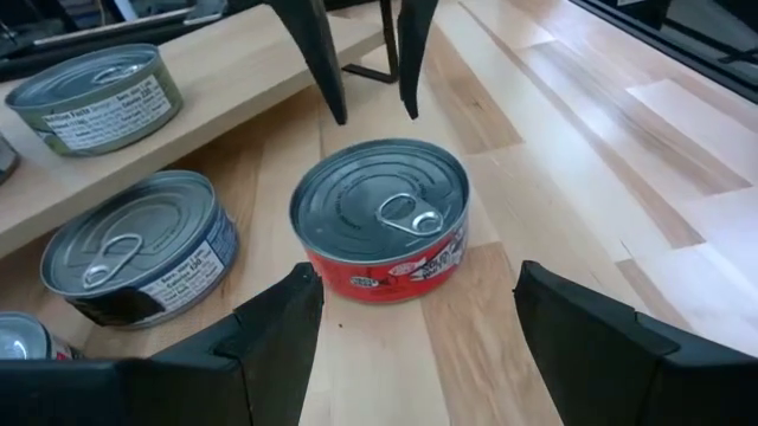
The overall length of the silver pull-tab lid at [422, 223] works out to 1.1 in.
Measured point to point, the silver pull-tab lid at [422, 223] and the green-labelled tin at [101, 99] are 7.4 in apart.
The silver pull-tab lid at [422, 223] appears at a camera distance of 6.4 in.
